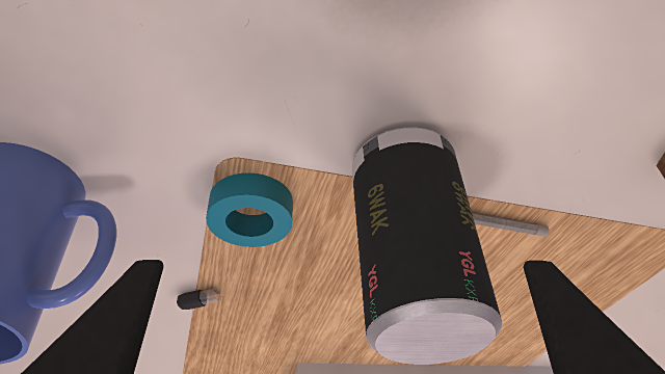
> Compute the depth of the pencil seen at x=510, y=224 in camera coordinates.
1) 0.780 metres
2) 0.368 metres
3) 0.173 metres
4) 1.653 metres
2)
> Find the real distance, not the image one, between the plug seen at x=197, y=298 and the pencil seen at x=510, y=224.
1) 0.122 metres
2) 0.262 metres
2)
> Give me the range from the camera to the plug seen at x=197, y=298.
1) 0.247 metres
2) 0.083 metres
3) 0.427 metres
4) 0.143 metres
3)
> hey which is further back, the can seen at x=420, y=251 or the mug seen at x=41, y=241
1) the mug
2) the can
1)
> How far away does pixel x=176, y=86 sit from the point where this was shot?
1) 0.128 metres
2) 0.275 metres
3) 0.087 metres
4) 0.187 metres
2)
> Would you say pixel x=596, y=123 or pixel x=335, y=43 is farther from the camera?
1) pixel x=596, y=123
2) pixel x=335, y=43
1)
